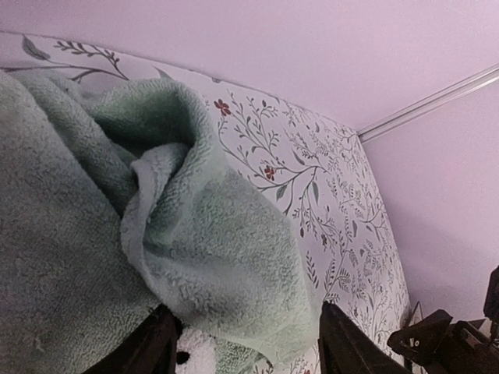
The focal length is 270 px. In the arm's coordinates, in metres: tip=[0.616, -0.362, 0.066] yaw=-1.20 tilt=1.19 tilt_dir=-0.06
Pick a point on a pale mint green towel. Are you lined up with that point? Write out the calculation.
Pale mint green towel: pixel (118, 171)
Spot straight below the gripper: (221, 318)
Gap right in the image ≈ -0.055 m
Gap up in the image ≈ 0.050 m
Image right, in the arm's axes = (cos(yaw), sin(yaw)) = (cos(-1.20), sin(-1.20)) = (0.362, -0.932)
Image up, in the arm's axes = (-sin(yaw), cos(yaw)) = (0.932, 0.362)
Move = gap right × image right + gap up × image up = -0.055 × (0.362, -0.932) + 0.050 × (0.932, 0.362) = (0.027, 0.069) m
Target = tip + move = (0.616, -0.362) + (0.027, 0.069) = (0.643, -0.293) m
Length of the move = √(0.027² + 0.069²) = 0.074 m
Lined up (within 0.02 m)? 0.074 ≥ 0.02, so no
